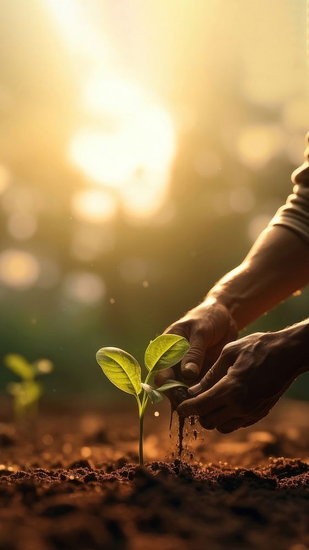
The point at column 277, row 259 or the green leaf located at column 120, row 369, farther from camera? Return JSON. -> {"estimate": "point at column 277, row 259"}
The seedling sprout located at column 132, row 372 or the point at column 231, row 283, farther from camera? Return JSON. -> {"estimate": "point at column 231, row 283"}
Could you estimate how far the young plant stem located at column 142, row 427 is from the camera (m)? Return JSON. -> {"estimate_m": 0.767}
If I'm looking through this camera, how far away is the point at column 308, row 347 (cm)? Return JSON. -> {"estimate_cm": 71.2}
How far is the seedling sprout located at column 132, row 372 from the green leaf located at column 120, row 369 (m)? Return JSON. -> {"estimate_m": 0.015}
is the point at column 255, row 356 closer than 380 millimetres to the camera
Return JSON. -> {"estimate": false}
